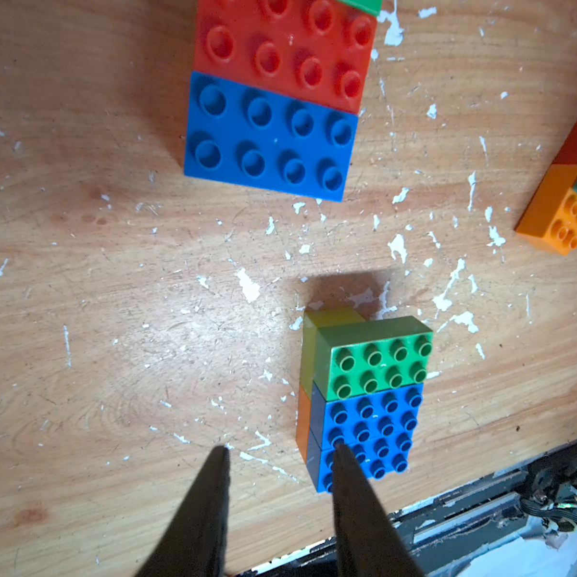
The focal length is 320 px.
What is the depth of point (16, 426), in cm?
16.5
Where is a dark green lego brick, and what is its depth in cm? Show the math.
Pixel: (370, 357)
Endpoints: (314, 365), (431, 351)
Size in pixels = sqrt((431 - 314)**2 + (365 - 351)**2) = 118 px
True size ~ 6.5 cm
Depth = focal length * true size / size in pixels = 320 * 6.5 / 118 = 17.6 cm
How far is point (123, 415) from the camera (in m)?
0.18
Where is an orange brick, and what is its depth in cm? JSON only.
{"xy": [559, 213], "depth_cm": 21.2}
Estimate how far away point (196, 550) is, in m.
0.06
